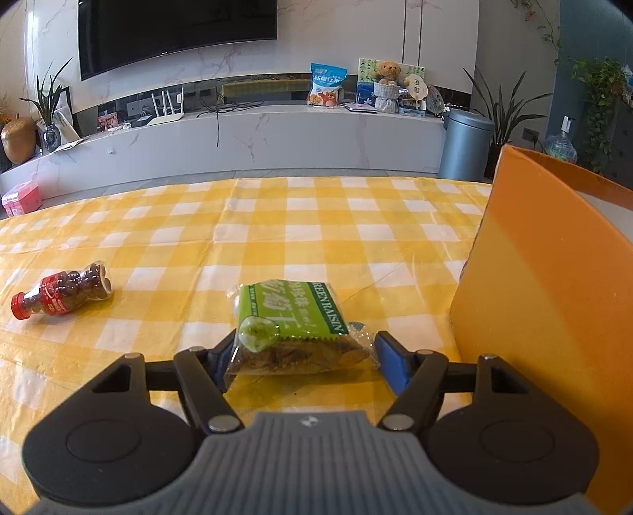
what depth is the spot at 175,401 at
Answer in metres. 0.114
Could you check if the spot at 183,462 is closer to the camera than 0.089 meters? Yes.
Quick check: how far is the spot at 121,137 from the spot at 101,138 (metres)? 0.154
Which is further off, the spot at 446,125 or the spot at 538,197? spot at 446,125
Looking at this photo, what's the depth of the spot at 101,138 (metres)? 1.219
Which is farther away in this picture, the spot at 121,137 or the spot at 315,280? spot at 121,137
